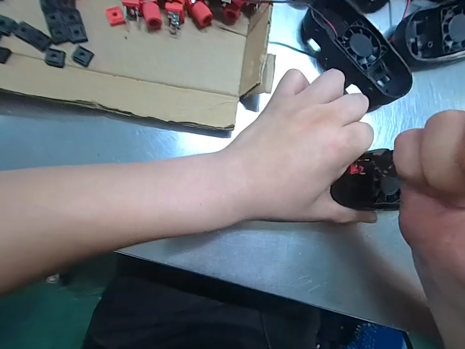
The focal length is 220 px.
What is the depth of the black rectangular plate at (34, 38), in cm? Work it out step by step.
Opposite edges: (16, 26), (49, 46)
True size ≈ 3.2 cm
Apparent size = √((49 − 16)² + (46 − 26)²) = 39 px
Depth = focal length × true size / apparent size = 220 × 3.2 / 39 = 18.1 cm
